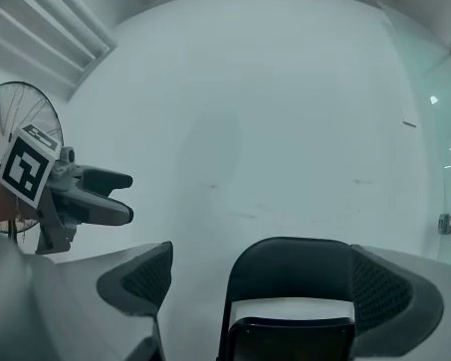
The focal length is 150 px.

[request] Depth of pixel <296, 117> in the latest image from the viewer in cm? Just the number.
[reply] 45.6
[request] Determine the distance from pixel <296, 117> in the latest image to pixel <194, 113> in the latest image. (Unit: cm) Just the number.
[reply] 37.9
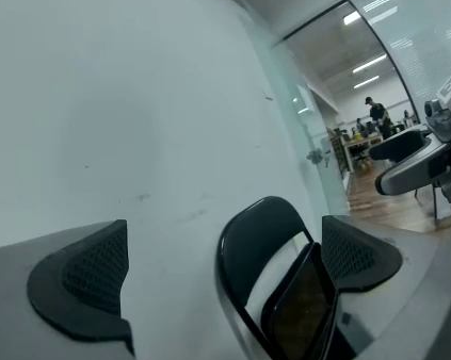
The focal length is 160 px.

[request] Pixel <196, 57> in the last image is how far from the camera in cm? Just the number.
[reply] 49.8
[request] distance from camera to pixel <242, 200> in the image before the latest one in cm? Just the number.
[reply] 47.9
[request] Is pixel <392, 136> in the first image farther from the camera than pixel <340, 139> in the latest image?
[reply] no
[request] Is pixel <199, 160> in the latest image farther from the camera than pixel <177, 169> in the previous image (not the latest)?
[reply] no
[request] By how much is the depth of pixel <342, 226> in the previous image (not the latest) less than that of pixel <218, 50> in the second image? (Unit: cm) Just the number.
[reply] 21.8
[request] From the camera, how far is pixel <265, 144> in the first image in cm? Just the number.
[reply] 47.6
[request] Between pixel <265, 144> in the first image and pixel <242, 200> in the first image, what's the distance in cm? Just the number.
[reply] 19.9
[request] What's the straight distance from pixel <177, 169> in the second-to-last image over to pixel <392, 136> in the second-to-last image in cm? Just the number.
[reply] 84.1
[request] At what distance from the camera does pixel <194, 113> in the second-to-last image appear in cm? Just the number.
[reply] 55.8
